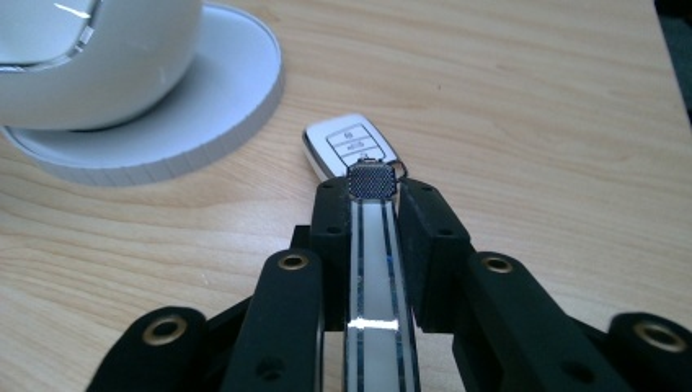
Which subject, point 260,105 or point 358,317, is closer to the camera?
point 358,317

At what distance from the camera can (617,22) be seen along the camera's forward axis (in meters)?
0.295

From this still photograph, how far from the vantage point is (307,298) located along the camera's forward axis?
0.062 metres

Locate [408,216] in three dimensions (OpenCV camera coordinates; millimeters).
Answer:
(17, 5, 93)

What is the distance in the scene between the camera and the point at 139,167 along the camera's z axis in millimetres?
181

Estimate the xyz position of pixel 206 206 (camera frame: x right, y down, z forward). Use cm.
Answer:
(-7.2, 0.6, 18.3)

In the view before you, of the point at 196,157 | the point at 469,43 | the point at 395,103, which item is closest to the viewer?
the point at 196,157

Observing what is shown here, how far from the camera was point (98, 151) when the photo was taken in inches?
7.28

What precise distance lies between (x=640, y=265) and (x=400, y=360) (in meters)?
0.167

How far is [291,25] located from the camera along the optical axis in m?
0.282

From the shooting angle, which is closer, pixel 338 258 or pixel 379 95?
pixel 338 258

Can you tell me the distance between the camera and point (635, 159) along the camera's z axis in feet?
0.682

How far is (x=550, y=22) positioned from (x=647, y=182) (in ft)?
0.544

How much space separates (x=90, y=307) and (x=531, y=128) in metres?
0.253

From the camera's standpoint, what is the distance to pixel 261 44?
242 millimetres

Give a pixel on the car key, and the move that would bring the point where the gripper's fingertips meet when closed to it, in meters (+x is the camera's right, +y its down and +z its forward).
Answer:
[351, 147], offset (-0.006, -0.031, 0.072)

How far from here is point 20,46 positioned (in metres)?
0.131

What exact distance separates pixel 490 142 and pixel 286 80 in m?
0.138
